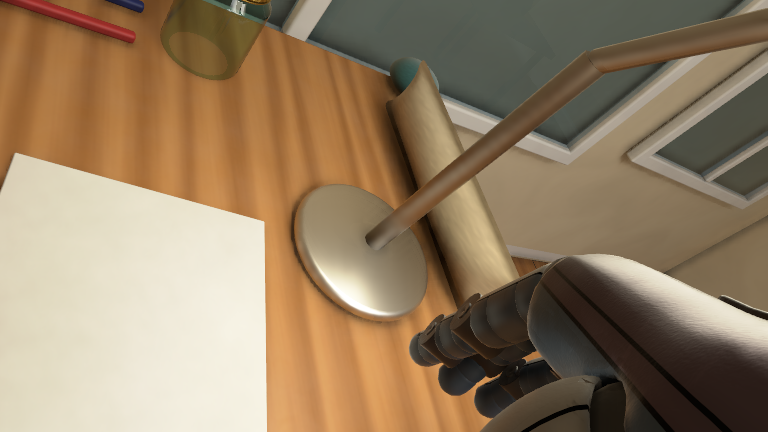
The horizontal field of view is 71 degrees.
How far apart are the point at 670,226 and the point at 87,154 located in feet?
8.251

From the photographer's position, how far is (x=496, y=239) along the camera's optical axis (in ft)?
2.069

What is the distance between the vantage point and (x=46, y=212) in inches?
16.54

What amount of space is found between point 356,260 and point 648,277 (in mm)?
486

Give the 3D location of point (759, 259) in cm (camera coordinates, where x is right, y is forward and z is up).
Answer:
(185.6, 264.4, -21.5)

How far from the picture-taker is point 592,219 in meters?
2.157

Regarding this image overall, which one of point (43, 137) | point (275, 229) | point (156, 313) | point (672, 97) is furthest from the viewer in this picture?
point (672, 97)

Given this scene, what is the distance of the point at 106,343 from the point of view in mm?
391

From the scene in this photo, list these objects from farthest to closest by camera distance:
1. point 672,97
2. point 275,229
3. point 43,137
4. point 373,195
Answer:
point 672,97 > point 373,195 > point 275,229 > point 43,137

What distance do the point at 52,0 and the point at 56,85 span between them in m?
0.123

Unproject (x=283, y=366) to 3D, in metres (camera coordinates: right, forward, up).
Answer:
(-0.089, 0.471, -0.133)

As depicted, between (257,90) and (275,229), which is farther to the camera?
(257,90)

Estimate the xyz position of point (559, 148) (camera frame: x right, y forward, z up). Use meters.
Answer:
(0.517, 1.576, 0.199)

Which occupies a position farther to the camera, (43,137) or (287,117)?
(287,117)

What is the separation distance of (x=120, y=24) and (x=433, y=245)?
0.453m

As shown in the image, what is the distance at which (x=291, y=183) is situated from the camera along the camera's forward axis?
61.3cm

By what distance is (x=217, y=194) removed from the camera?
53.8 centimetres

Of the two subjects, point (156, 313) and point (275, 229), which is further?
point (275, 229)

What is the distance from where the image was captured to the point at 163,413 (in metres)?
0.387

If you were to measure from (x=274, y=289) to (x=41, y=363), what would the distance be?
20.0cm

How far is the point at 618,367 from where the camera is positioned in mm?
74

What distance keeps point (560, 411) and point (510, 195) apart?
70.94 inches

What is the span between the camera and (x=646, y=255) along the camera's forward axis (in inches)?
105.50
